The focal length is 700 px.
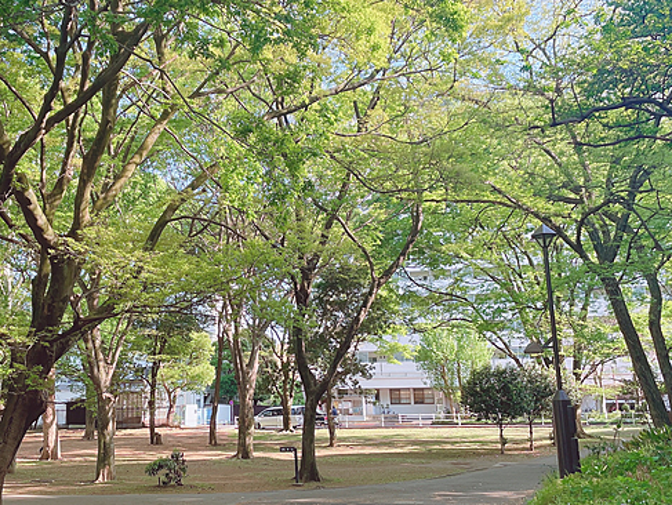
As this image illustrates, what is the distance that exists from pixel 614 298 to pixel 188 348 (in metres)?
24.6

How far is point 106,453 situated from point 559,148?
657 inches

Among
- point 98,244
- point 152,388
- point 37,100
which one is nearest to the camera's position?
point 98,244

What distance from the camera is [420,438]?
135 feet

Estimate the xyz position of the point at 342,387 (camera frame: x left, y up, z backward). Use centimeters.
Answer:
(-33, -741, -3922)

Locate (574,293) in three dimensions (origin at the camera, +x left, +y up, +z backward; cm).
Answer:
(-968, -165, -2989)

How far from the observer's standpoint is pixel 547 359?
33.8 m

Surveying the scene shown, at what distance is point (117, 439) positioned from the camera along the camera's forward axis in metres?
42.8

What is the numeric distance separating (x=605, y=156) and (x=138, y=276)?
454 inches

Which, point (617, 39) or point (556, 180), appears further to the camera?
point (556, 180)

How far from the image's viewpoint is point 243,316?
98.5 feet

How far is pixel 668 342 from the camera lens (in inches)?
1238

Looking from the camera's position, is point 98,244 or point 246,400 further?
point 246,400

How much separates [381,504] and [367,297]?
6.78 meters

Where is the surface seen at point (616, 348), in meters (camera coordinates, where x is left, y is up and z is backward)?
(-12.42, -4.27, -32.88)

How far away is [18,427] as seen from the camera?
473 inches

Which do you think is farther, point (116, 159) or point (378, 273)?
point (378, 273)

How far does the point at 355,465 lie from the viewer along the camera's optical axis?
26662 mm

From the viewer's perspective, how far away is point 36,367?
11514 mm

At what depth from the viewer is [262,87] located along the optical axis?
15150 mm

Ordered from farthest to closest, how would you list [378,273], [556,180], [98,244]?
1. [378,273]
2. [556,180]
3. [98,244]

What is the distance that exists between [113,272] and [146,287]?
2.65 ft

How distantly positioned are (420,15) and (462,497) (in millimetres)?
10991
